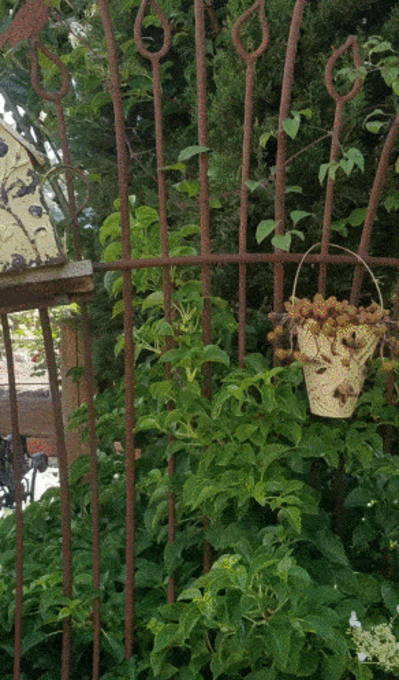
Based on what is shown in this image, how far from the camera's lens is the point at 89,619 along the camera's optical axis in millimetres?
2154

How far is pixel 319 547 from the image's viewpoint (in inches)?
81.5

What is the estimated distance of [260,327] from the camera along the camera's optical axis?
2744 millimetres

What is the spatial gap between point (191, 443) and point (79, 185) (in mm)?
1784

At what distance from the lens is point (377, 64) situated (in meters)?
2.41

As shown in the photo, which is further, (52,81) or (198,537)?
(52,81)

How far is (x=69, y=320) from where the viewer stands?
128 inches

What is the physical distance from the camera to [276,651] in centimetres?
177

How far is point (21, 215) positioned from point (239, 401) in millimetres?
588

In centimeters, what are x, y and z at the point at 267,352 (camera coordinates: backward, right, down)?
(-279, 19, 4)

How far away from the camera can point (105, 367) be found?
10.6ft

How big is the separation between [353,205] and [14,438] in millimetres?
1270

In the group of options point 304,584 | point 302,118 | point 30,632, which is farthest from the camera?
point 302,118

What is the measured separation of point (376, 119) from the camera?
2821mm

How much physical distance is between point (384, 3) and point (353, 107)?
1.33ft

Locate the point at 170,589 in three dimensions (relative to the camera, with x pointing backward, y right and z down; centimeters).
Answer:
(-210, -6, 55)

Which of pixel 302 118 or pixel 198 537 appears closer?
pixel 198 537

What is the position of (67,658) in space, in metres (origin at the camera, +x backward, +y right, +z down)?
(-2.06, -0.29, 0.69)

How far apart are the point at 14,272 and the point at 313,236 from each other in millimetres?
1188

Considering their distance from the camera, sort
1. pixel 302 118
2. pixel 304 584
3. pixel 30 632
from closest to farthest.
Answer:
pixel 304 584 → pixel 30 632 → pixel 302 118

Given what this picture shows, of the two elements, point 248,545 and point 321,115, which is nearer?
point 248,545

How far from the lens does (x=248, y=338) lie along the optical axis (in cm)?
249

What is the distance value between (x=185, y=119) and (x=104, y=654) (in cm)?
175
